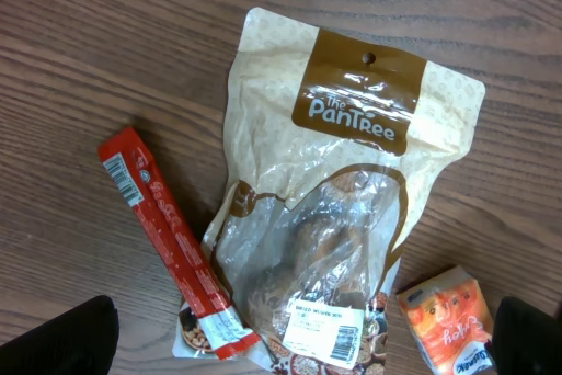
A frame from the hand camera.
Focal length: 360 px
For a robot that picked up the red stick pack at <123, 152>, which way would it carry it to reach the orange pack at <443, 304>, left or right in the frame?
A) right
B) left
A
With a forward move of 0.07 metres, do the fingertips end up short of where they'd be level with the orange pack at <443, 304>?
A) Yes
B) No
A
